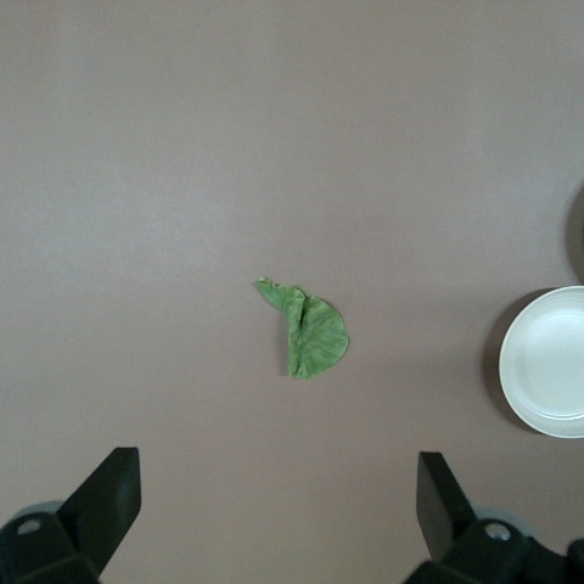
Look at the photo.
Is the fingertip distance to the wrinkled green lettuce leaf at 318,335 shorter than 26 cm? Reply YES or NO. NO
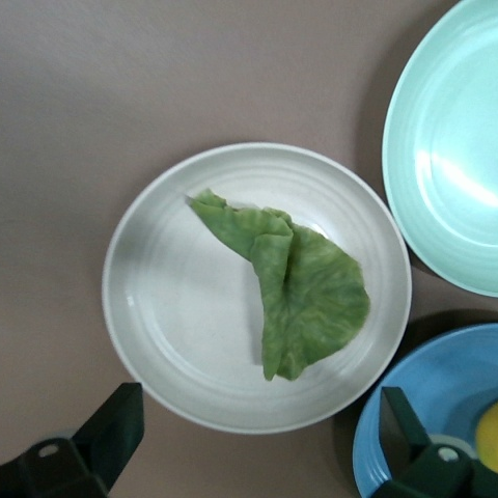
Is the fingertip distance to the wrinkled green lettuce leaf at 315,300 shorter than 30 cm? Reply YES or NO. YES
